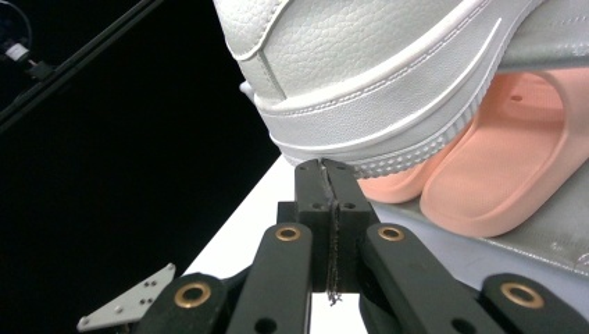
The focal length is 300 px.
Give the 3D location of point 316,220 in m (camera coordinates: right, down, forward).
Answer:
(0.006, 0.014, 0.081)

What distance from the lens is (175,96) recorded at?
1060 millimetres

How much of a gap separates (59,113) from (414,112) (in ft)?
3.570

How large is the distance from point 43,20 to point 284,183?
86.2 centimetres

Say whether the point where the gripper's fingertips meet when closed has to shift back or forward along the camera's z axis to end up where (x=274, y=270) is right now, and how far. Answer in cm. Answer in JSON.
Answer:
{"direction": "back", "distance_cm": 5.3}

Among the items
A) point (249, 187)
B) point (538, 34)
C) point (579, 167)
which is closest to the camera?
point (538, 34)

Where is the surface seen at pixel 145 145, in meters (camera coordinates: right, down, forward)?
(-0.514, -0.073, 1.040)

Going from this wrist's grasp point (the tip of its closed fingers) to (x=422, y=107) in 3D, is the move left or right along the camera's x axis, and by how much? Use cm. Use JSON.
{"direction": "right", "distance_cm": 3.1}

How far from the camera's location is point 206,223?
48.09 inches

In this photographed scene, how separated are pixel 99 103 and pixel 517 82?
3.463 ft

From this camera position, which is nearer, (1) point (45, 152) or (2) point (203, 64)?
(1) point (45, 152)

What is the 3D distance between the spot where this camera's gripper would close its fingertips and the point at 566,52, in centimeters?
10.7

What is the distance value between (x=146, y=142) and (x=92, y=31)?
36.5 centimetres

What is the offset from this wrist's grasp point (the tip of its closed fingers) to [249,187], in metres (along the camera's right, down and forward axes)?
(-0.199, 0.081, 1.185)

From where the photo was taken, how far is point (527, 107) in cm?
31.4

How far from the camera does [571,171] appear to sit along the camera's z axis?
0.823 feet

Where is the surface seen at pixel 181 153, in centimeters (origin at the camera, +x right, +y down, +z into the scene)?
(-41.6, -4.8, 111.5)

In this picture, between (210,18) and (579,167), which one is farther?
(210,18)

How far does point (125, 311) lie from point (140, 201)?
0.865 meters

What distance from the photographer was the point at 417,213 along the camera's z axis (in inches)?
12.53

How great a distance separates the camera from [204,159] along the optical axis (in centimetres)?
116.8

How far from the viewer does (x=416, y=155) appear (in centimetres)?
11.1

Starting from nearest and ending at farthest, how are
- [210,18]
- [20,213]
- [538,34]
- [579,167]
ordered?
[538,34]
[579,167]
[20,213]
[210,18]

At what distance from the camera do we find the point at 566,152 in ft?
0.808

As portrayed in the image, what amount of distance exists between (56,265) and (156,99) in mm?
624

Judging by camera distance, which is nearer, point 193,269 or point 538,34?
point 538,34

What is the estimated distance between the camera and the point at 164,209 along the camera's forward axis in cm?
112.1
